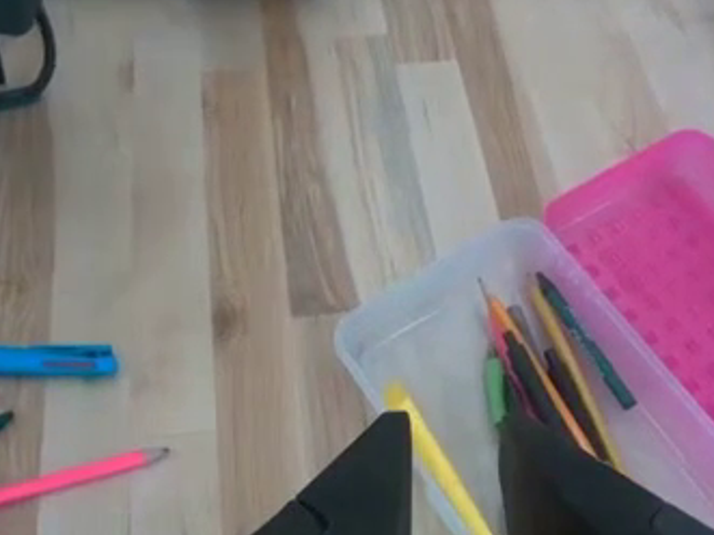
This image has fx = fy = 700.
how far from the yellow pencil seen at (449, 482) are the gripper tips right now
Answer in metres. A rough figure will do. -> 0.24
